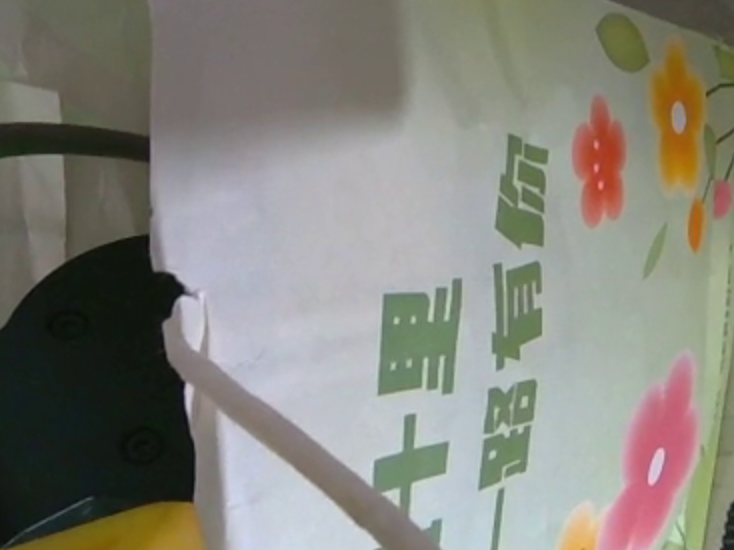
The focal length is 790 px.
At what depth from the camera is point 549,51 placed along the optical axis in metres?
0.178

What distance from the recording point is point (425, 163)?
14.8 centimetres

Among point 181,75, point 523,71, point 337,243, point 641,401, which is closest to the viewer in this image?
point 181,75

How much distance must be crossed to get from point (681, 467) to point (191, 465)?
20.3 cm

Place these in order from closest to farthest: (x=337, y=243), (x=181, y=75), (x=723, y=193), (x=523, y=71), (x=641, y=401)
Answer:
1. (x=181, y=75)
2. (x=337, y=243)
3. (x=523, y=71)
4. (x=641, y=401)
5. (x=723, y=193)

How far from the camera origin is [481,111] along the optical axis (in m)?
0.159

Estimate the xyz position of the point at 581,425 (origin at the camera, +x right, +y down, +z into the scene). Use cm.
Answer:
(5.7, 4.0, 20.6)

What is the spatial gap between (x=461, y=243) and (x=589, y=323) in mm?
62

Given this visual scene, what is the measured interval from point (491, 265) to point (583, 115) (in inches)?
1.97

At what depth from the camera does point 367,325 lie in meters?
0.142

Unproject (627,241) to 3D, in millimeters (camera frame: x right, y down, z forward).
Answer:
(72, -9, 212)

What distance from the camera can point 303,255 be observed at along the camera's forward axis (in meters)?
0.131

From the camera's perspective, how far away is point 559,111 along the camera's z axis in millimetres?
180

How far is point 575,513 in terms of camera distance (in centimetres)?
21.1

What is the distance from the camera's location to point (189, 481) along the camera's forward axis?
4.91 inches

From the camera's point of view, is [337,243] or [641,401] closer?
[337,243]

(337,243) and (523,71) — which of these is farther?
(523,71)

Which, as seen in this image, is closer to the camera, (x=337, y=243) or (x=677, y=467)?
(x=337, y=243)

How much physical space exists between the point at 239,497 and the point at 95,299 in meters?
0.047

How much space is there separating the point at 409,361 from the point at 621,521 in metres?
0.126

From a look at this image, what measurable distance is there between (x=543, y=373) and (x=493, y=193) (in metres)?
0.050

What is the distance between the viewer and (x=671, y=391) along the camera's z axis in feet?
0.822

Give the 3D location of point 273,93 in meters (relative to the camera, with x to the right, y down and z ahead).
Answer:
(-0.014, -0.029, 0.124)
